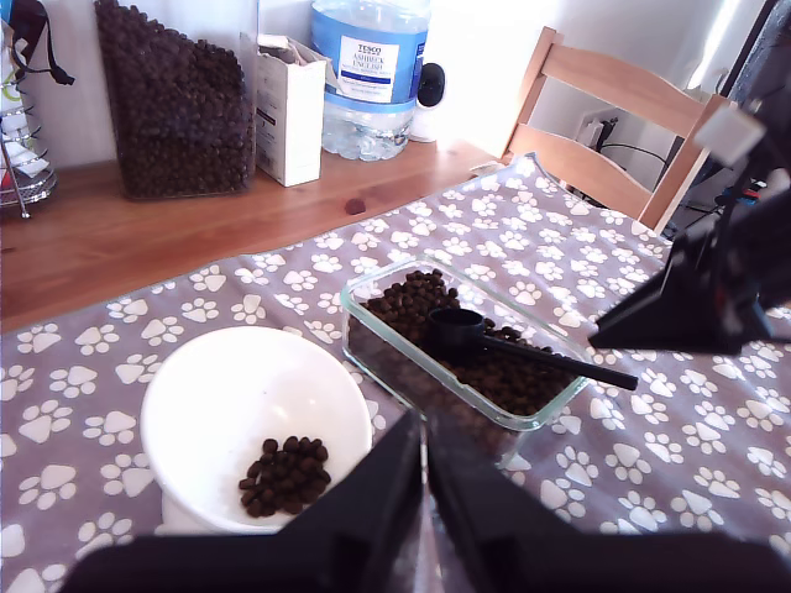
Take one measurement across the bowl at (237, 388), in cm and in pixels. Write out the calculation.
Physical size ≈ 13.0 cm
Opposite edges: (163, 490), (332, 357)
Size in pixels = √((332 - 163)² + (490 - 357)²) = 215 px
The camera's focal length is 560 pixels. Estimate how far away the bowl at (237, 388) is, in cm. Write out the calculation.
Distance = focal length × physical size / size in pixels = 560 × 13.0 / 215 = 33.9 cm
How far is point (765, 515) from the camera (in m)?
0.412
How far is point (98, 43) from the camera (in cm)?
52.8
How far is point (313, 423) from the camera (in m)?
0.363
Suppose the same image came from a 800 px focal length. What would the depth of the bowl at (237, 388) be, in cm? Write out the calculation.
Distance = focal length × physical size / size in pixels = 800 × 13.0 / 215 = 48.4 cm
